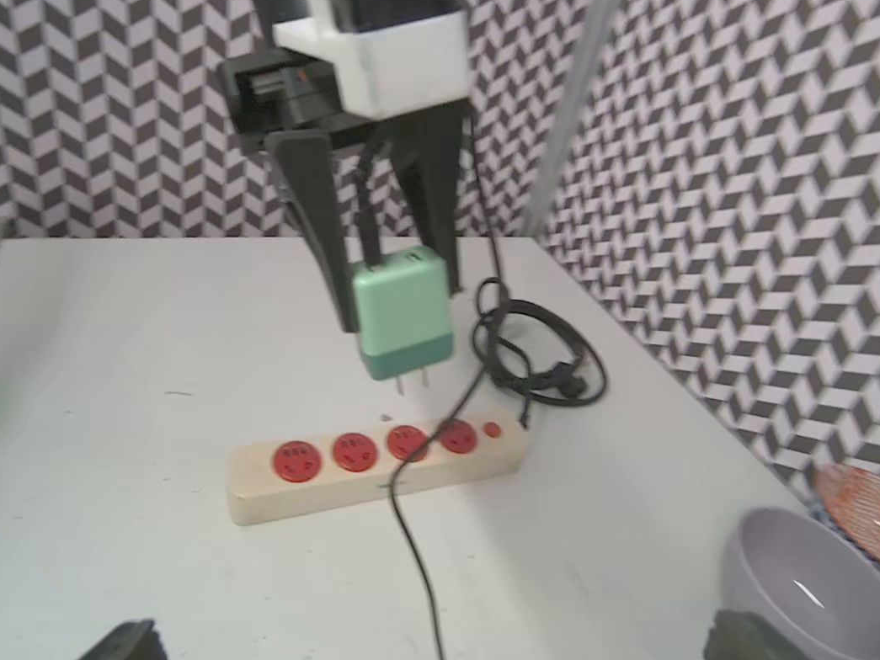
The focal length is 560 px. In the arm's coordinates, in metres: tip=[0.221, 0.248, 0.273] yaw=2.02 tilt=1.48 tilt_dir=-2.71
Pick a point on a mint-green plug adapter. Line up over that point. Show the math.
Mint-green plug adapter: pixel (402, 311)
Where the gripper would land: below the picture
Offset right in the picture ≈ 0.004 m
Offset up in the picture ≈ 0.119 m
Picture right, in the arm's axes = (cos(yaw), sin(yaw)) = (cos(2.02), sin(2.02)) = (-0.434, 0.901)
Picture up, in the arm's axes = (-sin(yaw), cos(yaw)) = (-0.901, -0.434)
Move = offset right · picture right + offset up · picture up = 0.004 · (-0.434, 0.901) + 0.119 · (-0.901, -0.434) = (-0.109, -0.048) m
Target = tip + move = (0.221, 0.248) + (-0.109, -0.048) = (0.112, 0.200) m
Length of the move = √((-0.109)² + (-0.048)²) = 0.119 m
Lined up before moving (within 0.02 m)? 0.119 ≥ 0.02, so no
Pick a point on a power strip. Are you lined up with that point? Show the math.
Power strip: pixel (372, 477)
Where the gripper would land: below the picture
Offset right in the picture ≈ 0.036 m
Offset up in the picture ≈ 0.248 m
Picture right, in the arm's axes = (cos(yaw), sin(yaw)) = (cos(2.02), sin(2.02)) = (-0.434, 0.901)
Picture up, in the arm's axes = (-sin(yaw), cos(yaw)) = (-0.901, -0.434)
Move = offset right · picture right + offset up · picture up = 0.036 · (-0.434, 0.901) + 0.248 · (-0.901, -0.434) = (-0.239, -0.075) m
Target = tip + move = (0.221, 0.248) + (-0.239, -0.075) = (-0.018, 0.173) m
Length of the move = √((-0.239)² + (-0.075)²) = 0.250 m
Lined up (within 0.02 m)? 0.250 ≥ 0.02, so no
